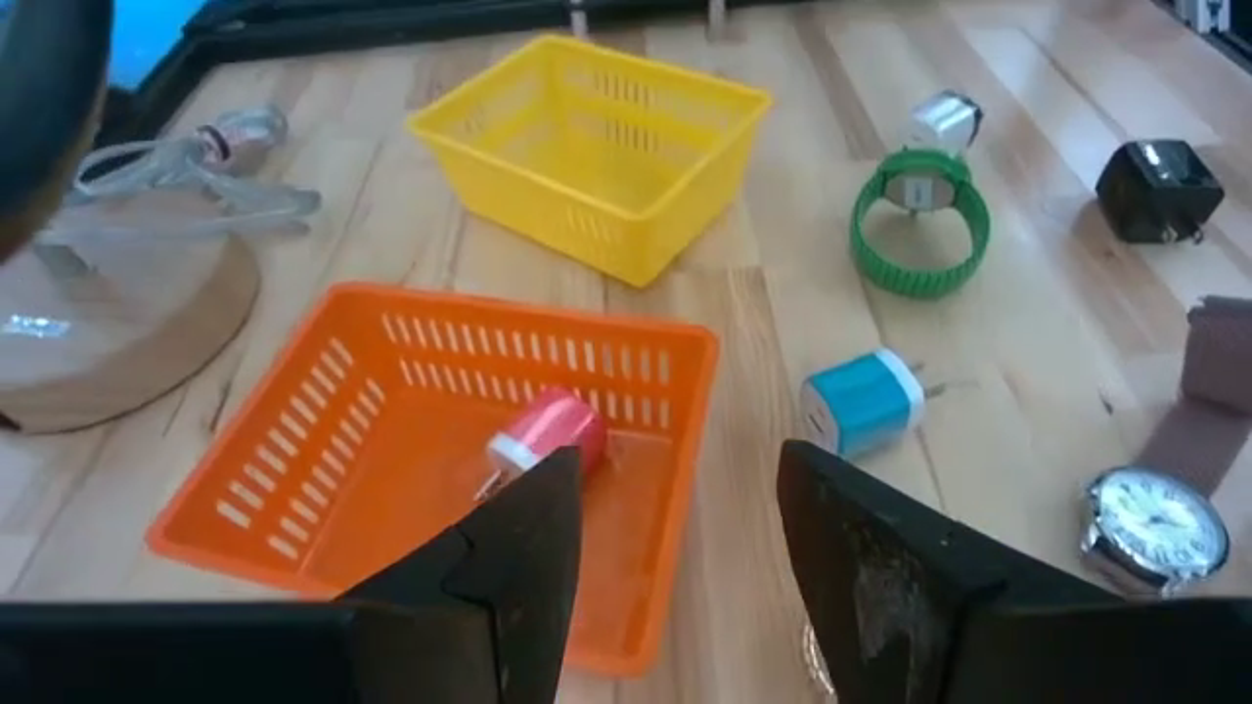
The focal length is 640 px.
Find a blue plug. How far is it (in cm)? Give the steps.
Pixel: (861, 407)
Edge pixels: (808, 426), (920, 384)
Size in the image = √((920 − 808)² + (426 − 384)²) = 120 px
True size ≈ 4.3 cm
Depth = focal length × true size ÷ size in the image = 640 × 4.3 ÷ 120 = 22.9 cm
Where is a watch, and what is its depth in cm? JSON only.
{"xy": [1155, 528], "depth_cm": 20.3}
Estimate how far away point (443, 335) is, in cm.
25.0
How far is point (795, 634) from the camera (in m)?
0.205
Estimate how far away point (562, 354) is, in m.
0.240
